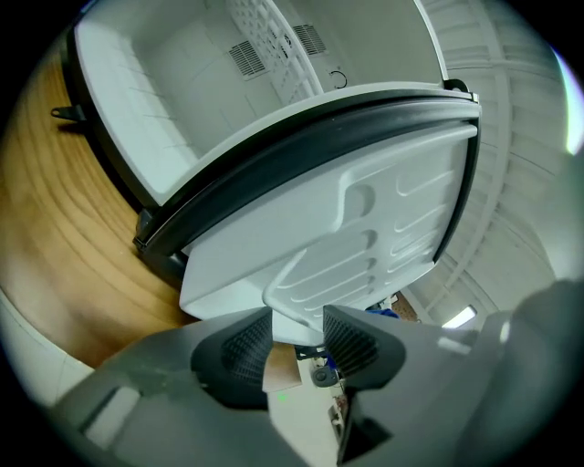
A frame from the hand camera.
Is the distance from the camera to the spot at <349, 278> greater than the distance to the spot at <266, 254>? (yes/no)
Yes.
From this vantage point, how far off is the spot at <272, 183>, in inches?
3.5 inches.
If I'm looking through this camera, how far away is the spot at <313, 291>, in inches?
7.9 inches.
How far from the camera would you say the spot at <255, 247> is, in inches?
2.9 inches.
